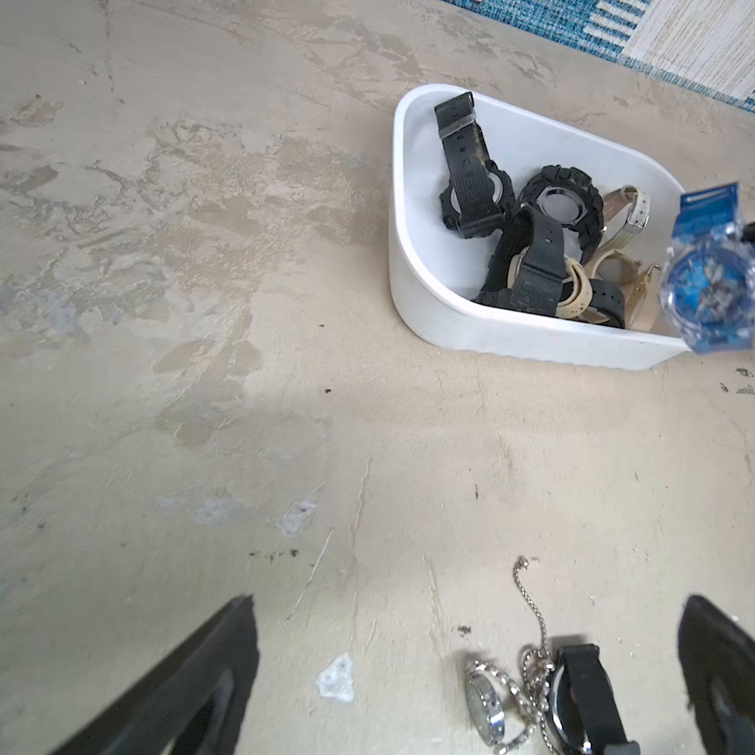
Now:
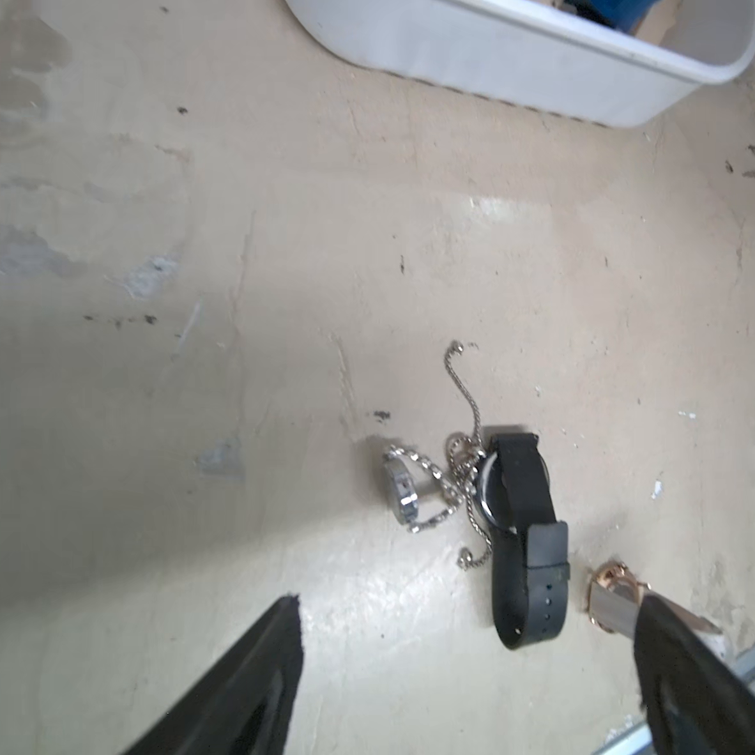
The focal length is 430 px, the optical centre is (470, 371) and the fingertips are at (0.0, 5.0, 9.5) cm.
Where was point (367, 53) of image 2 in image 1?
[452, 344]
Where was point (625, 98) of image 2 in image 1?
[637, 357]
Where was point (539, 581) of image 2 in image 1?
out of view
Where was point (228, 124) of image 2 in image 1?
[356, 397]
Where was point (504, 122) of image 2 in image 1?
[546, 373]
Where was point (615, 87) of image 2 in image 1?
[629, 353]
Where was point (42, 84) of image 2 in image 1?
[243, 383]
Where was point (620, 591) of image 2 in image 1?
out of view
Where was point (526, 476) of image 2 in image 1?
[593, 691]
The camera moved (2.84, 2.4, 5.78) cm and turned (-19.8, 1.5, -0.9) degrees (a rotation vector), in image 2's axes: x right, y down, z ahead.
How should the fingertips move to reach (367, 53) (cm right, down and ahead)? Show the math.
Match in image 1: (452, 344)
Lens distortion: small, but non-square pixels can throw off triangulation
Depth by eye ≈ 18.1 cm
Right of the camera ≈ -4.3 cm
Down from the camera ≈ -12.5 cm
Offset = (right, down, depth) - fingertips = (-4.3, -12.5, 18.1) - (0.0, 5.0, 9.5) = (-4.3, -17.5, 8.6) cm
Between the fingers? no
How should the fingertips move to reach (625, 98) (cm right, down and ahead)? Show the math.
Match in image 1: (637, 357)
Lens distortion: small, but non-square pixels can throw off triangulation
Depth by eye ≈ 21.4 cm
Right of the camera ≈ 7.8 cm
Down from the camera ≈ -12.7 cm
Offset = (right, down, depth) - fingertips = (7.8, -12.7, 21.4) - (0.0, 5.0, 9.5) = (7.8, -17.7, 11.9) cm
Between the fingers? no
